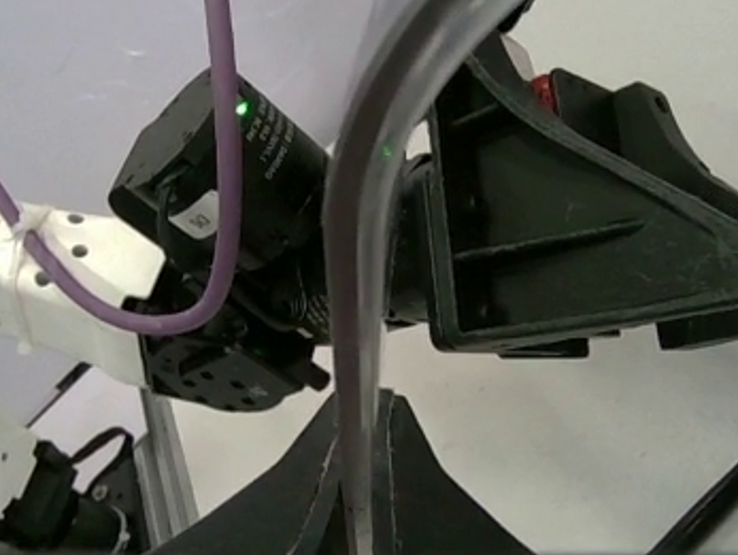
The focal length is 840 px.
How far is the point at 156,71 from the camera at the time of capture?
0.85 meters

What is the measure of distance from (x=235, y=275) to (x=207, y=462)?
41.4 centimetres

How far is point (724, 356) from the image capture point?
452mm

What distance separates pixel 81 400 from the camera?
3.040ft

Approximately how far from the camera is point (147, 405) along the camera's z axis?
2.703ft

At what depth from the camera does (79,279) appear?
0.37 m

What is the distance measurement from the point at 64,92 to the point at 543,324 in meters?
0.73

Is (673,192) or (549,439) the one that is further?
(549,439)

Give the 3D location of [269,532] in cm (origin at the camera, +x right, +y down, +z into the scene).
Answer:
(-1.0, 2.6, 8.4)

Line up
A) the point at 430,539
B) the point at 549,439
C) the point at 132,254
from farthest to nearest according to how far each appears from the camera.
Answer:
the point at 549,439 → the point at 132,254 → the point at 430,539

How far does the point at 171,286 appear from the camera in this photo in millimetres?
366

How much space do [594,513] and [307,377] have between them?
0.637ft

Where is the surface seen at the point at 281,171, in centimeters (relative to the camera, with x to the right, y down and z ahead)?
(-3.0, -3.6, 29.0)

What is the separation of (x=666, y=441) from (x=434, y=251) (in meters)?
0.28

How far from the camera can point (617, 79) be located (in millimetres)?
661

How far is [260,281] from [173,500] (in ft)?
1.43

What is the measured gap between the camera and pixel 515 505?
1.583ft

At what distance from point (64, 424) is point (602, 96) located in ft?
2.56

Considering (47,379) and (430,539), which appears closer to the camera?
(430,539)

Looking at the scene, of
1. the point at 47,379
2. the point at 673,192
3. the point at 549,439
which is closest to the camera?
the point at 673,192

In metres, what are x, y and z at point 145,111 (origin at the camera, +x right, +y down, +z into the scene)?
(-0.226, -0.167, 0.865)

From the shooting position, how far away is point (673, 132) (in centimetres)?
30.0

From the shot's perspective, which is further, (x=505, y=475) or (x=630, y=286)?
(x=505, y=475)
